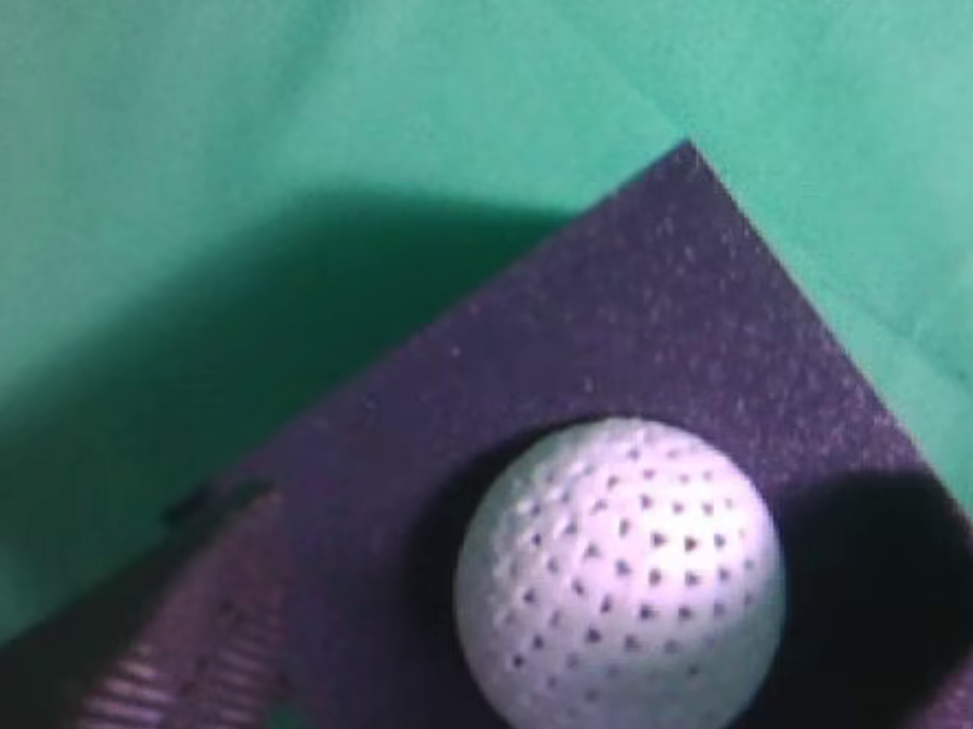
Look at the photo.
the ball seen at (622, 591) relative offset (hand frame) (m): left by 0.002, down by 0.012 and back by 0.005
